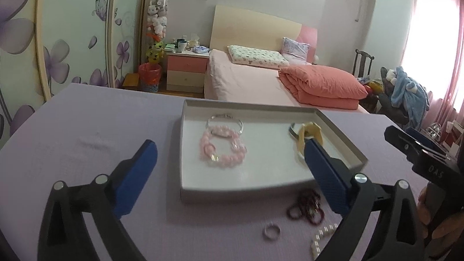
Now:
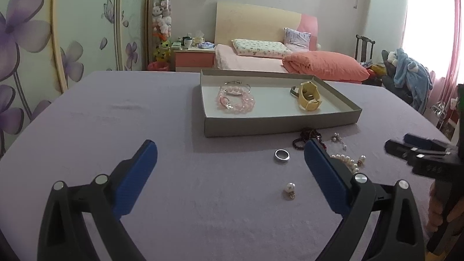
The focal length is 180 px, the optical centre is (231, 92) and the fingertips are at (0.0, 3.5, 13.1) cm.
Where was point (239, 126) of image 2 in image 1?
[223, 198]
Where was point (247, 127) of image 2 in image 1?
[234, 198]
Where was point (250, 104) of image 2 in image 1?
[240, 155]
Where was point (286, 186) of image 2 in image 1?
out of view
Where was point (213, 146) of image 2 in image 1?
[191, 217]
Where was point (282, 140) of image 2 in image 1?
[275, 208]
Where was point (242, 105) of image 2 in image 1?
[230, 156]
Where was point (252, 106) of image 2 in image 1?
[242, 157]
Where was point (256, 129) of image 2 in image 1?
[245, 198]
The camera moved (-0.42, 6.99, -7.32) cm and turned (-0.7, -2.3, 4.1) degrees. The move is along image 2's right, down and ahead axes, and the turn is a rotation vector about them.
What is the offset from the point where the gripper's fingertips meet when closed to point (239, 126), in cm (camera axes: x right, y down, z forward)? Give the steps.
In image 1: (223, 198)
Lens distortion: too large to triangulate
Depth by eye ≈ 25.9 cm
Right of the camera = (x − centre x) × depth ÷ focal length = (239 − 231) × 25.9 ÷ 180 = 1.2 cm
Down from the camera = (y − centre y) × depth ÷ focal length = (126 − 92) × 25.9 ÷ 180 = 4.9 cm
Offset = (right, down, depth) − fingertips = (1.2, 4.9, 25.9) − (0.0, 3.5, 13.1) = (1.2, 1.4, 12.8) cm
Is that point where the fingertips would close? no
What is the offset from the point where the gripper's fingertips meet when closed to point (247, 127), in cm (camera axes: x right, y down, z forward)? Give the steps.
In image 1: (234, 198)
Lens distortion: too large to triangulate
Depth by eye ≈ 26.3 cm
Right of the camera ≈ 2.5 cm
Down from the camera ≈ 5.3 cm
Offset = (right, down, depth) − fingertips = (2.5, 5.3, 26.3) − (0.0, 3.5, 13.1) = (2.5, 1.8, 13.2) cm
Is that point where the fingertips would close? no
